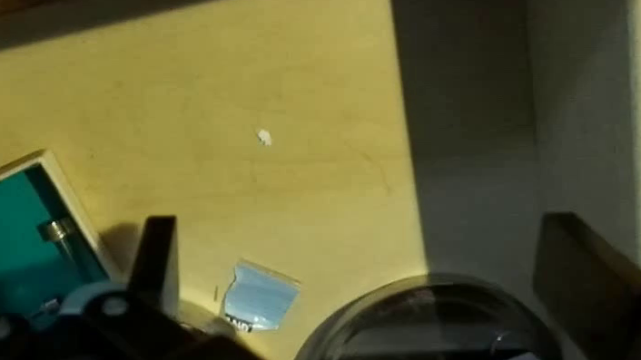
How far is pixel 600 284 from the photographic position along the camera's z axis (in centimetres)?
14.1

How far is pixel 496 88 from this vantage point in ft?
0.98

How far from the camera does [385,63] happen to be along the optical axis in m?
0.29

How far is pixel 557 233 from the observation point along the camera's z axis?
0.16 meters

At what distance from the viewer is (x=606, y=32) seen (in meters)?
0.24

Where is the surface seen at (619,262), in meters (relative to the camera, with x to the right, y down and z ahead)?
(0.057, 0.016, 0.139)

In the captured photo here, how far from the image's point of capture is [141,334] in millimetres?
105

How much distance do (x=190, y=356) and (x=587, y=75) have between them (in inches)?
8.27

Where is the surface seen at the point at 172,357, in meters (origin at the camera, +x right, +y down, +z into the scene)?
(-0.021, 0.025, 0.094)

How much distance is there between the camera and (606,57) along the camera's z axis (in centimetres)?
24.2

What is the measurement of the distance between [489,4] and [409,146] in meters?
0.07

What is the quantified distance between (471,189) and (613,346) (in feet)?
0.59

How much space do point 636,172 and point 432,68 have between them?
8.8 cm

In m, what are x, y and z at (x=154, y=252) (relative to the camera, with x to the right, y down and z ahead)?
(-0.034, 0.015, 0.133)

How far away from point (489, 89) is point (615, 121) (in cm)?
6.3

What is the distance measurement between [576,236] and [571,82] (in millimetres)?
134

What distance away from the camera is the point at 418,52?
0.29 metres

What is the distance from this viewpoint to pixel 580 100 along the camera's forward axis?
0.27 metres
